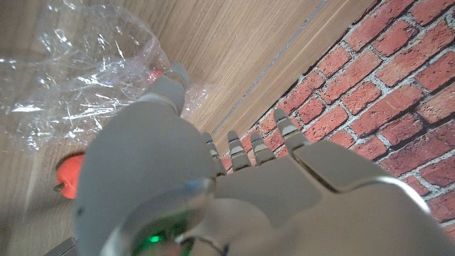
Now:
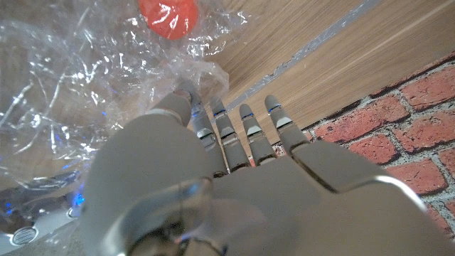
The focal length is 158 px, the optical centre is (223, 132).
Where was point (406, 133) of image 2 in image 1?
[325, 93]
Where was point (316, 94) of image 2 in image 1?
[270, 90]
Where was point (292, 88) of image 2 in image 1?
[256, 94]
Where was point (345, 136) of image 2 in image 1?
[295, 104]
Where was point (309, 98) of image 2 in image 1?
[267, 93]
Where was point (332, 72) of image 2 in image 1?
[275, 77]
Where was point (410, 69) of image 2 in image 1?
[319, 54]
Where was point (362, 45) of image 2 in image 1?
[286, 61]
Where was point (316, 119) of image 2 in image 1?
[276, 98]
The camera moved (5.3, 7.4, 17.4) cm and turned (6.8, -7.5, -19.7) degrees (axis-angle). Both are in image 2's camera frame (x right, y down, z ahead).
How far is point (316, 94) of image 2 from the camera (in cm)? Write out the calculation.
In image 1: (270, 90)
Lens distortion: small
Without the rotation = (270, 90) rotated by (-6.8, 7.5, 19.7) degrees = (301, 130)
Disparity in y = 130 − 94 = 36 px
Pixels from centre = 130 − 132 = -2 px
Depth = (focal length × move down − pixels from centre × move ahead) ÷ disparity = (158 × 7.4 − (-2) × 17.4) ÷ 36 = (1169.2 − (-34.8)) ÷ 36 = 1204 ÷ 36 = 33.4 cm
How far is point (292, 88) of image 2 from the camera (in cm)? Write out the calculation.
In image 1: (256, 94)
Lens distortion: small
Without the rotation = (256, 94) rotated by (-6.8, 7.5, 19.7) degrees = (285, 129)
Disparity in y = 129 − 88 = 41 px
Pixels from centre = 129 − 132 = -3 px
Depth = (focal length × move down − pixels from centre × move ahead) ÷ disparity = (158 × 7.4 − (-3) × 17.4) ÷ 41 = (1169.2 − (-52.2)) ÷ 41 = 1221.4 ÷ 41 = 29.8 cm
